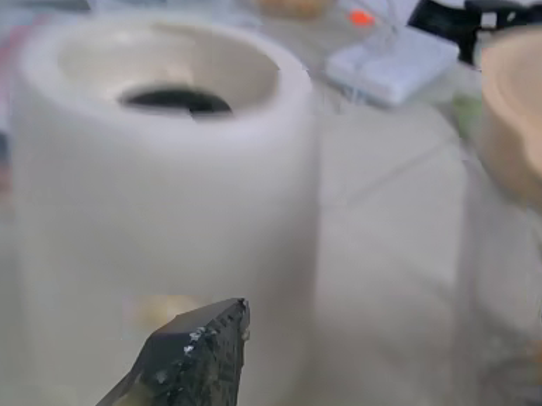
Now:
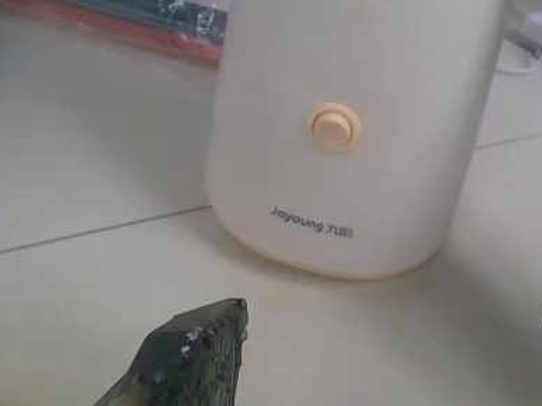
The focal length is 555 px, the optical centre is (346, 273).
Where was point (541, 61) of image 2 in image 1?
[352, 102]
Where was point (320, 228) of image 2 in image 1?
hidden
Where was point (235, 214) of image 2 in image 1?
out of view
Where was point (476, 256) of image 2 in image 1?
[344, 360]
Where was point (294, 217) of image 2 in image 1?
hidden
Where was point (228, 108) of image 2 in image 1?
[46, 312]
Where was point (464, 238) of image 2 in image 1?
[327, 341]
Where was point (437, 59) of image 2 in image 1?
[272, 229]
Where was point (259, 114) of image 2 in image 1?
[87, 317]
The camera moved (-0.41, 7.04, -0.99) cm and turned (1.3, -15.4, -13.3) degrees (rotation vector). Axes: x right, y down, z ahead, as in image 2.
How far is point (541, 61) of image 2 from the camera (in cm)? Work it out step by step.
In image 1: (352, 102)
Lens distortion: small
Without the rotation = (352, 102) rotated by (-1.3, 15.4, 13.3) degrees = (544, 132)
Shift in y = 132 - 61 = 71 px
Pixels from centre = 132 - 273 = -141 px
Depth = (focal length × move down - pixels from centre × move ahead) / shift = (555 × 7.04 - (-141) × (-0.99)) / 71 = (3907.2 - 139.59) / 71 = 3767.61 / 71 = 53.1 cm
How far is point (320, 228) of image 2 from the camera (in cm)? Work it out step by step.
In image 1: hidden, so can't triangulate
Estimated depth ≈ 24.8 cm
